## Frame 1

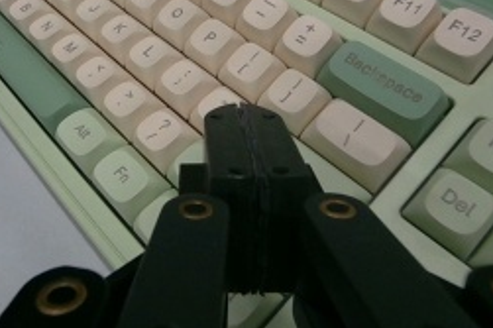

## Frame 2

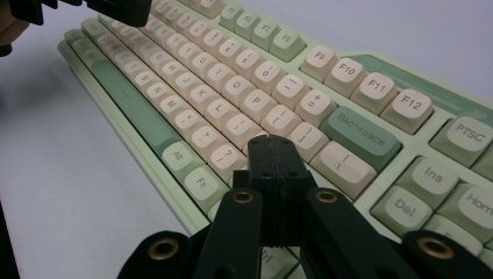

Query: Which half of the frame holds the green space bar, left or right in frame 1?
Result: left
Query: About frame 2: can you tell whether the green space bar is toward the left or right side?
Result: left
